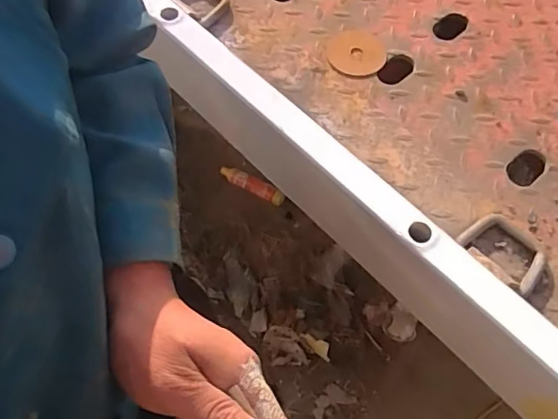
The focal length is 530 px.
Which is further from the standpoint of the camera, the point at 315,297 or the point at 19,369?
the point at 315,297

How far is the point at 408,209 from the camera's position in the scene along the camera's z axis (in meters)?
0.526

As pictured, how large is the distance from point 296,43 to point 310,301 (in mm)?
961

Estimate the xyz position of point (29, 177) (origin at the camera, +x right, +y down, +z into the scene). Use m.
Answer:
(-0.110, -0.014, 0.235)

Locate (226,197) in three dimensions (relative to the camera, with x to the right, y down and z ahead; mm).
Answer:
(-174, -39, 1772)

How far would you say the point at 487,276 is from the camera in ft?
1.601

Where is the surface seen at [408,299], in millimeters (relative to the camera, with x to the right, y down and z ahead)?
(138, 96, 568)

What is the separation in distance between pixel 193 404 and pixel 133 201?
0.477 feet

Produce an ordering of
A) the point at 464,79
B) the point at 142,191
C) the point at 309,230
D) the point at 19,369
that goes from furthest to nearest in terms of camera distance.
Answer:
1. the point at 309,230
2. the point at 464,79
3. the point at 142,191
4. the point at 19,369

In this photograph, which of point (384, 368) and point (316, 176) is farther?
point (384, 368)

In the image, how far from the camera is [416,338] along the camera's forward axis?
149.4 cm

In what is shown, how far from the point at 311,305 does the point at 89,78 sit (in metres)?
1.222

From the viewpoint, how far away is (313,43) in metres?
0.697

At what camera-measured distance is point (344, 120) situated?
640 mm

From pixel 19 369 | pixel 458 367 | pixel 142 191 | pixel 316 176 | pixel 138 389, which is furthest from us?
pixel 458 367

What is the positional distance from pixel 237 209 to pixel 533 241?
1.243 meters

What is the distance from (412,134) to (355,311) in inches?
38.41

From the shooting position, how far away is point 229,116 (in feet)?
2.125

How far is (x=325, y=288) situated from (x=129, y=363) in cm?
125.0

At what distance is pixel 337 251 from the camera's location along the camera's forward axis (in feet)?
5.323

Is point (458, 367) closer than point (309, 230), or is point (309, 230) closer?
point (458, 367)

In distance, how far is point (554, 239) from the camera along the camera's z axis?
0.567 m

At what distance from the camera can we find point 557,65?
26.73 inches
